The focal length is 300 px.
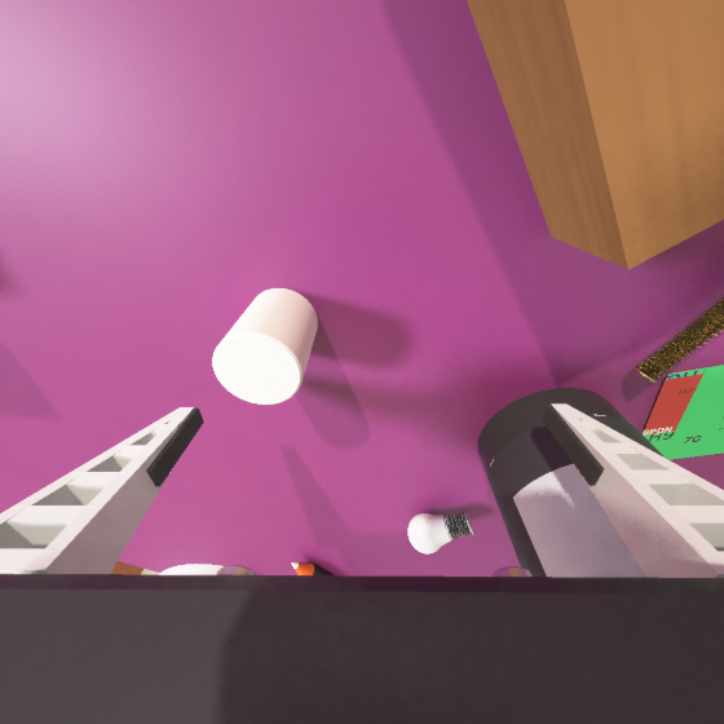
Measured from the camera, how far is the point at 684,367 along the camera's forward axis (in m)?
0.11

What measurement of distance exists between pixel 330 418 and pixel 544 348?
87mm

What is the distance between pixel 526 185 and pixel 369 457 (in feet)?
0.39

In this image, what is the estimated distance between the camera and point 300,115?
0.237ft

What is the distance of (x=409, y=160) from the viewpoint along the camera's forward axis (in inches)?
3.03

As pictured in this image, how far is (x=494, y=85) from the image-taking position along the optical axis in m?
0.07

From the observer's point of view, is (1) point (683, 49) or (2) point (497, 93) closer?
(1) point (683, 49)

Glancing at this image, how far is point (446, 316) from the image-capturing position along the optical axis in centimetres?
10.1

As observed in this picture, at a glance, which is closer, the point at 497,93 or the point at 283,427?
the point at 497,93

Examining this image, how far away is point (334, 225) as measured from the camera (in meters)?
0.09

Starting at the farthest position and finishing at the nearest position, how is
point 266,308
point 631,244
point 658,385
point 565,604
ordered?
point 658,385
point 266,308
point 631,244
point 565,604

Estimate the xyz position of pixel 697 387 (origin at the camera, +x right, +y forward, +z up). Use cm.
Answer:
(12.9, 11.6, -1.0)

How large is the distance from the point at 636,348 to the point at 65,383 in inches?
8.56

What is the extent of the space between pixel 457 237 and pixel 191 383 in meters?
0.11

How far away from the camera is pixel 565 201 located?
69mm

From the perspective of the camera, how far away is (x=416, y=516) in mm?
164

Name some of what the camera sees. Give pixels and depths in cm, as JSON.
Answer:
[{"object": "cylinder", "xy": [268, 348], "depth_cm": 7.3}, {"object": "bulb", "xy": [437, 530], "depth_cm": 15.5}]

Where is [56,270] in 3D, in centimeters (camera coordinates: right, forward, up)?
(-9.6, 9.4, 2.9)
